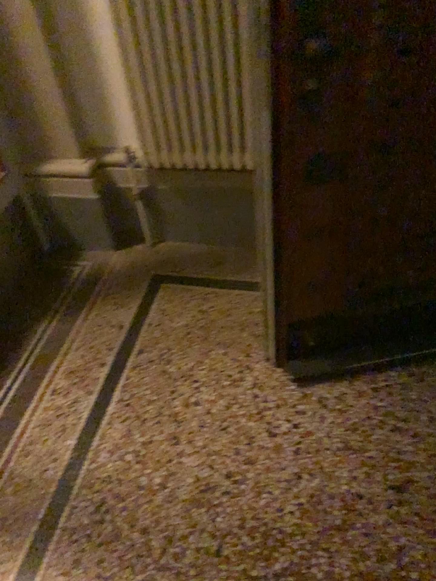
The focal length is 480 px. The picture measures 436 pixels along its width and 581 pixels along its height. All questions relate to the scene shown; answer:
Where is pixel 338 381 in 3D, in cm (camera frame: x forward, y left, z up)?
(160, -40, -32)

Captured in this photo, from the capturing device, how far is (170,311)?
75.1 inches

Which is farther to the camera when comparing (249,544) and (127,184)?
(127,184)

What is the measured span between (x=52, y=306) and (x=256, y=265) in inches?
33.5

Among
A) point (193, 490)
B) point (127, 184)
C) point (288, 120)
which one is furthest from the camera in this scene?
point (127, 184)

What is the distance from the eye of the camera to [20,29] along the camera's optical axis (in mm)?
1640

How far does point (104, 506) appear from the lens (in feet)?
4.46

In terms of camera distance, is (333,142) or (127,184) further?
(127,184)

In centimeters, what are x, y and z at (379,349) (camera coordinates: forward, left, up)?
(162, -54, -22)

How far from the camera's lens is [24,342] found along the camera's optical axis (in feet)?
6.04

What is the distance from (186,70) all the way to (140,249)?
0.85 metres

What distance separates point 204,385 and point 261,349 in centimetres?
24

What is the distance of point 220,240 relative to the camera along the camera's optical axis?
213 cm

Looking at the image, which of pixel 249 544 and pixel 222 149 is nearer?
pixel 249 544

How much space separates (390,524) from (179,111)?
144cm

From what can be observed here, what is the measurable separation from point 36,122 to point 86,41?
371mm

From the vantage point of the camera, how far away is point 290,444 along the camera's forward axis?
1451 millimetres

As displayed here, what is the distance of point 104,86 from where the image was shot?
1.80 m

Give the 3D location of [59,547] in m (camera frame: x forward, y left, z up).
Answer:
(1.29, 0.42, -0.70)

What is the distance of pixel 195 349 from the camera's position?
1.76 metres

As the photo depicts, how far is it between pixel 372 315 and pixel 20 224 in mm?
1478

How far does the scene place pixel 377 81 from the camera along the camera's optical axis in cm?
100

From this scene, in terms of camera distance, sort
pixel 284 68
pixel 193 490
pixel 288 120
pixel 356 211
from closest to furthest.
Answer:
pixel 284 68
pixel 288 120
pixel 356 211
pixel 193 490
